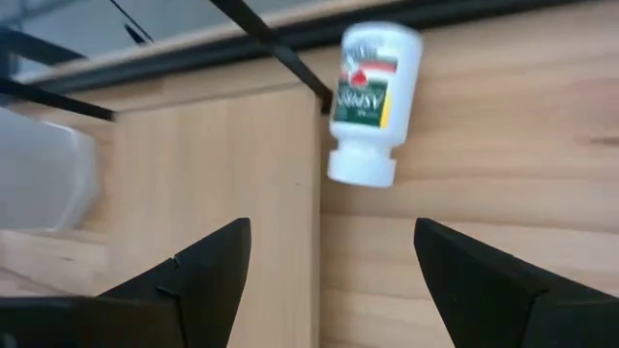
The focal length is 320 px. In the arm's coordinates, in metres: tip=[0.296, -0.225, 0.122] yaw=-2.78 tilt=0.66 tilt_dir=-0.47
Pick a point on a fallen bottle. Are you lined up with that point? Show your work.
Fallen bottle: pixel (368, 101)
Going straight down, the gripper lands at: (405, 221)
Error right in the image ≈ -0.010 m
Error up in the image ≈ 0.071 m
Image right, in the arm's axes = (cos(yaw), sin(yaw)) = (cos(-2.78), sin(-2.78)) = (-0.935, -0.354)
Image up, in the arm's axes = (-sin(yaw), cos(yaw)) = (0.354, -0.935)
Move = error right · image right + error up · image up = -0.010 · (-0.935, -0.354) + 0.071 · (0.354, -0.935) = (0.034, -0.063) m
Goal = tip + move = (0.296, -0.225) + (0.034, -0.063) = (0.330, -0.288) m
Distance to move = √(0.034² + (-0.063)²) = 0.072 m
Lined up (within 0.02 m)? 0.072 ≥ 0.02, so no
